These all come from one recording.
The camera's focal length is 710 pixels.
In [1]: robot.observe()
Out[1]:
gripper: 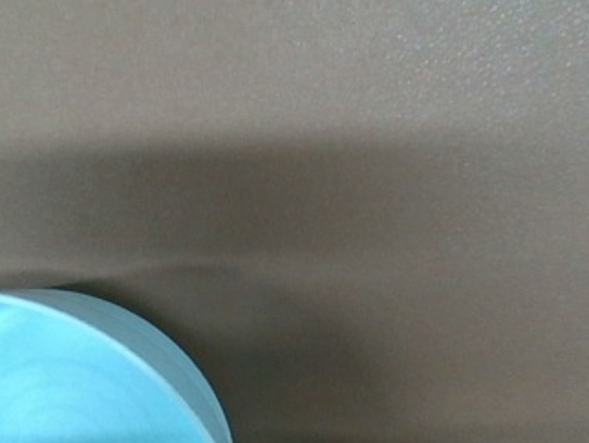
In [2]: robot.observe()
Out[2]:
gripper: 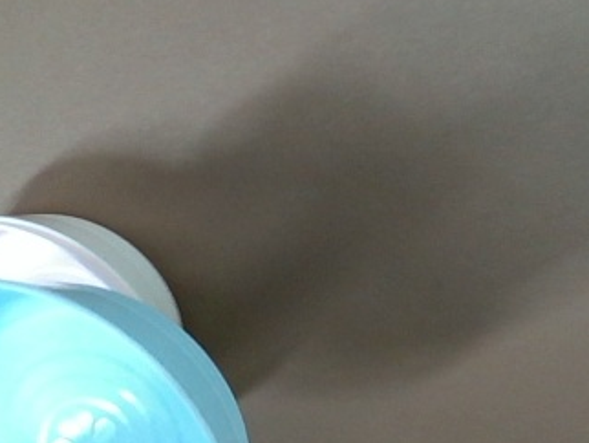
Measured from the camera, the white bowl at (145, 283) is 0.255 m away.
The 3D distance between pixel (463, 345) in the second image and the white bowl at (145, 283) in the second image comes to 0.119 m.
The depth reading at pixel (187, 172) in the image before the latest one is 0.182 m.
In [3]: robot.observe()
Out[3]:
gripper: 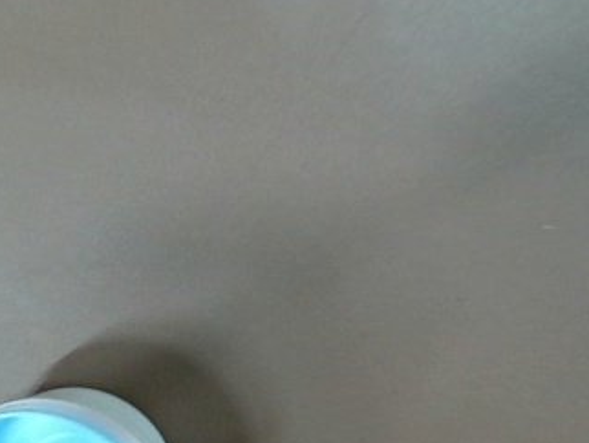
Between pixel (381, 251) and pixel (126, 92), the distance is 0.142 m.
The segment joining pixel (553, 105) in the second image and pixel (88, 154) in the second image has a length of 0.164 m.
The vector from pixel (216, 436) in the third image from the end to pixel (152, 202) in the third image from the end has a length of 0.063 m.
